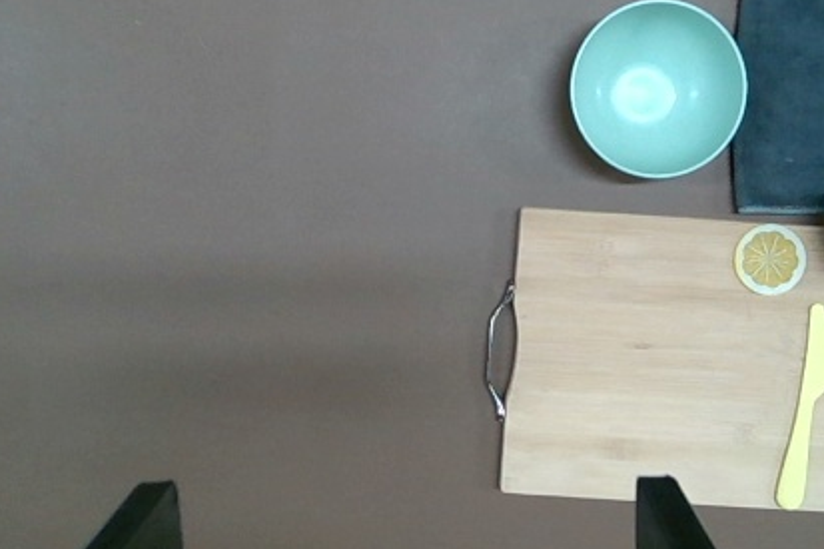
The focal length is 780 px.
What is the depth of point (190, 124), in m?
0.62
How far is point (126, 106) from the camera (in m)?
0.62
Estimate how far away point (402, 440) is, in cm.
63.8
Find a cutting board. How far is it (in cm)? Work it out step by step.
Location: (653, 366)
Edges: (699, 504), (716, 219)
Size in the image = √((716 − 699)² + (504 − 219)²) = 286 px
Real size ≈ 23.5 cm
Depth = focal length × real size / size in the image = 780 × 23.5 / 286 = 64.1 cm
